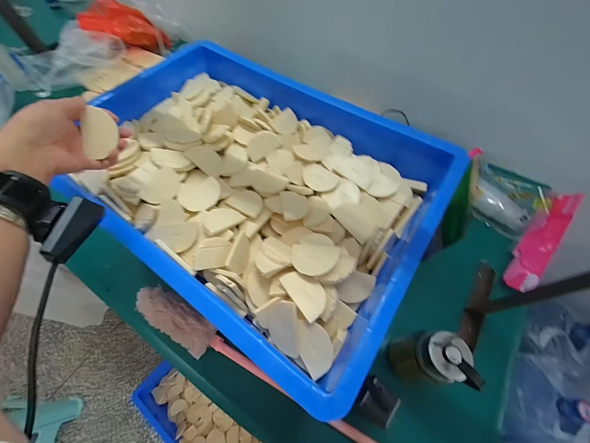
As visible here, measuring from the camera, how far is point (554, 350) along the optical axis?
0.769 meters

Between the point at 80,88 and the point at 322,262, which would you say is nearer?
the point at 322,262

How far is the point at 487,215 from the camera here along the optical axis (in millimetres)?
644

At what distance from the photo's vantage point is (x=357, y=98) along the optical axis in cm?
101.6

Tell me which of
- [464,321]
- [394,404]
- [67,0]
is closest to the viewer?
[394,404]

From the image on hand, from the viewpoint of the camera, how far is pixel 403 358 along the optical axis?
470mm

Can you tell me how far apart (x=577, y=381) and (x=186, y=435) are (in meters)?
1.331

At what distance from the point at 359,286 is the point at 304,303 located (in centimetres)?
8.8

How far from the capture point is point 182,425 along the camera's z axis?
960 mm

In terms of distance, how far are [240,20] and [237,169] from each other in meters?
0.874

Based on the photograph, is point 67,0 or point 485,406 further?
point 67,0

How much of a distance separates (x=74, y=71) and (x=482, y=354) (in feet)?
4.841

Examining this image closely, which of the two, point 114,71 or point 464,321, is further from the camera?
point 114,71

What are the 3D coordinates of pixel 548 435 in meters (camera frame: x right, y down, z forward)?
(0.695, 0.584, 0.678)

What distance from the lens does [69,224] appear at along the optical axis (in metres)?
0.260

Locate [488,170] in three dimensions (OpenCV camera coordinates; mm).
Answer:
(490, -129, 625)

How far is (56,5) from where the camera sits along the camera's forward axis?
1.210 m

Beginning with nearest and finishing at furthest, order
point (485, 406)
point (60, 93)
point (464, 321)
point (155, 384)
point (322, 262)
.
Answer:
point (322, 262) < point (485, 406) < point (464, 321) < point (60, 93) < point (155, 384)

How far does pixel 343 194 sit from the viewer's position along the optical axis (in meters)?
0.413

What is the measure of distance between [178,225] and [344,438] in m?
0.468

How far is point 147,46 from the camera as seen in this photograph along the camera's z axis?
974 millimetres

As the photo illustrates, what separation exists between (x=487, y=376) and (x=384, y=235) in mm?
395

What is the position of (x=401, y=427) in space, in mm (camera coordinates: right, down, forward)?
(193, 374, 450)
